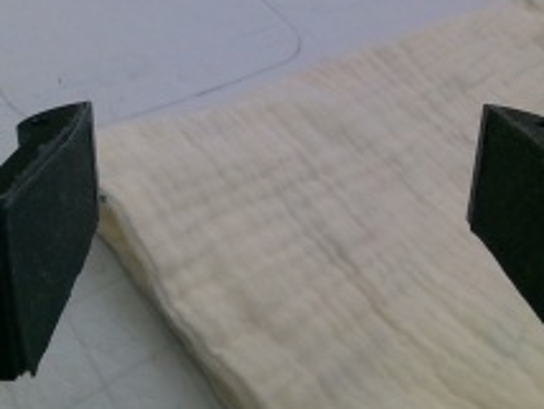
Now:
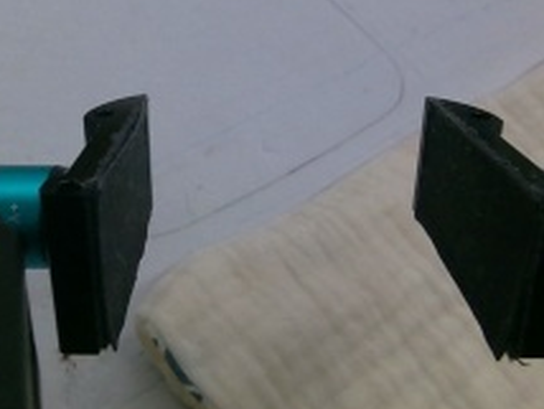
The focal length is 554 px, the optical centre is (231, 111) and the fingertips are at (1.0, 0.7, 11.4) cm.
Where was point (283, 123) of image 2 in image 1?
[196, 62]
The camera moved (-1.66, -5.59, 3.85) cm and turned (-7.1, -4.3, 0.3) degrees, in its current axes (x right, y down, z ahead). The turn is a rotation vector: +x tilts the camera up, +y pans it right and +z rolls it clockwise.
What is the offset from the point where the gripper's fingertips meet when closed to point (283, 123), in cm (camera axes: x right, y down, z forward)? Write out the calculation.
Match in image 1: (196, 62)
Lens distortion: small
Without the rotation = (196, 62) rotated by (7.1, 4.3, -0.3) degrees = (237, -8)
Parallax in y = -8 - 123 = -131 px
Pixels from centre = -8 - 111 = -119 px
Depth = (focal length * move down - pixels from centre * move ahead) / parallax = (554 * (-5.59) - (-119) * 3.85) / (-131) = (-3096.86 - (-458.15)) / (-131) = -2638.71 / (-131) = 20.1 cm
Right of the camera = (x - centre x) * depth / focal length = (283 - 231) * 20.1 / 554 = 1.9 cm
Down from the camera = (y - centre y) * depth / focal length = (123 - 111) * 20.1 / 554 = 0.4 cm
Offset = (right, down, depth) - fingertips = (1.9, 0.4, 20.1) - (1.0, 0.7, 11.4) = (0.9, -0.3, 8.7) cm
Between the fingers? no
